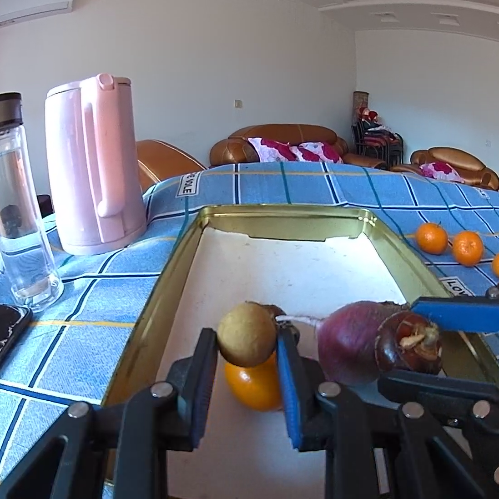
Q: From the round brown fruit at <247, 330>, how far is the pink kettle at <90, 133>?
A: About 27.3 cm apart.
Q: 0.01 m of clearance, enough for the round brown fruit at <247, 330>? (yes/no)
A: No.
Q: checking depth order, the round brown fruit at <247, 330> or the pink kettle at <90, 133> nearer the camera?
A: The round brown fruit, it seems.
